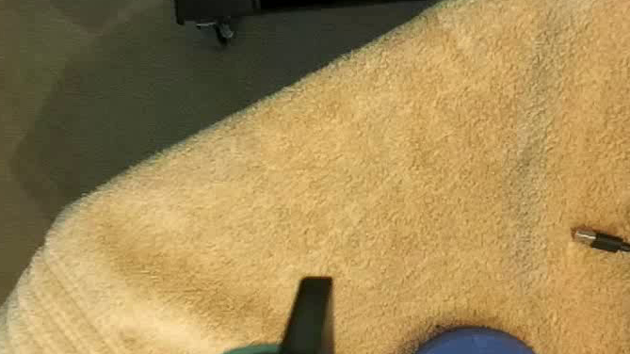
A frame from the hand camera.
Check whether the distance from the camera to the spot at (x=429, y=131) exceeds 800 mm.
No

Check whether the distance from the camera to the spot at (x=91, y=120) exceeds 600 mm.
Yes

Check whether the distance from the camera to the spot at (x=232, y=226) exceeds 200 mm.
Yes

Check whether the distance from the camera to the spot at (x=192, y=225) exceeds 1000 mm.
No

